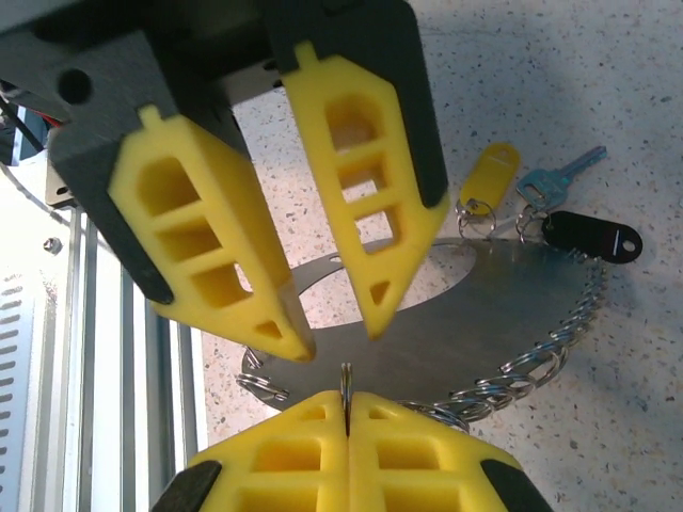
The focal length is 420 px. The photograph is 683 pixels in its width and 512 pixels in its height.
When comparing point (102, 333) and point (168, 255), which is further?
point (102, 333)

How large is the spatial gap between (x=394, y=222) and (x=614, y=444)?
0.576ft

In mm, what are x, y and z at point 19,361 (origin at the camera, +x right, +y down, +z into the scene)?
(-221, 69, 282)

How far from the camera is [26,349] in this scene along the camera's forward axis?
0.932 feet

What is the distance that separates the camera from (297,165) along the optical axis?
278mm

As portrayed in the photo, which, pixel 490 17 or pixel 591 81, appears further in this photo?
pixel 490 17

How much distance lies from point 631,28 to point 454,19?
0.107 m

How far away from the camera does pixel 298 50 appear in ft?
0.243

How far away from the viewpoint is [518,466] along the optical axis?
0.203 feet

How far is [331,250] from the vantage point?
0.254 m

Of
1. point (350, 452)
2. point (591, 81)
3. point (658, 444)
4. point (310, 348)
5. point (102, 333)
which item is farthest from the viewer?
point (102, 333)

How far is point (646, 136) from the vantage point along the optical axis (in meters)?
0.230

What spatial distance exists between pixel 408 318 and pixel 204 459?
169 millimetres

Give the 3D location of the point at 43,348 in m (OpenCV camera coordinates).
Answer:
(-0.204, 0.060, 0.281)

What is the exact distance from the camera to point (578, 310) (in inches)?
7.83

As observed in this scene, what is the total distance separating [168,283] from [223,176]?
25 millimetres

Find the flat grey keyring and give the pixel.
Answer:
(502,309)

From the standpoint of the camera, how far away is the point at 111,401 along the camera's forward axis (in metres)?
0.258
